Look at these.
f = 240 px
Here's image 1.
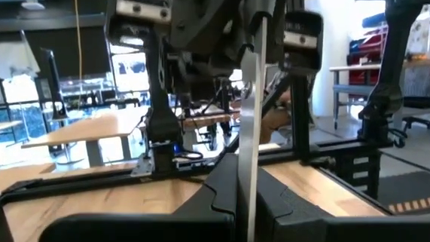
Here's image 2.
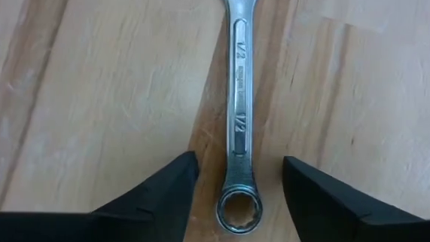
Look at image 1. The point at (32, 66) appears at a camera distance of 13.2 ft.
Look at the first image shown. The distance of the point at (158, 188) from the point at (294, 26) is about 1.5 ft.
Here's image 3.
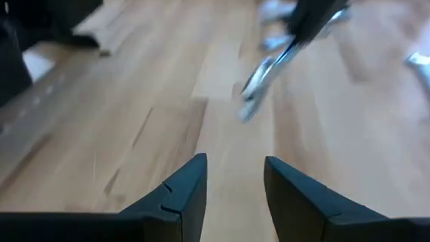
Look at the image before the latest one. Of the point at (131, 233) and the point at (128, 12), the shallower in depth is the point at (131, 233).
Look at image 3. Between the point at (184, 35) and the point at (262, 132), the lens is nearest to the point at (262, 132).
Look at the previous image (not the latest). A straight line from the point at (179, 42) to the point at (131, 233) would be 0.2 ft long.
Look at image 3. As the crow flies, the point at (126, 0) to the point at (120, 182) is 1.4 ft.
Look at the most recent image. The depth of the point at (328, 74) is 1.0 ft.
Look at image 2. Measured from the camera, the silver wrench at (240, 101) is 0.3 ft away.
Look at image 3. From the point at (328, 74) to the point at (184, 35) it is 0.7 ft.
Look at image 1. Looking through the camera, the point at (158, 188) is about 1.8 ft away.
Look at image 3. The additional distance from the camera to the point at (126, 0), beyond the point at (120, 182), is 1.0 ft.
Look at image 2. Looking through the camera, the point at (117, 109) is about 0.3 ft away.
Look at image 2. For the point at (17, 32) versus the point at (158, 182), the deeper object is the point at (17, 32).
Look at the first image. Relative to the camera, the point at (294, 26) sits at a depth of 0.7 ft.
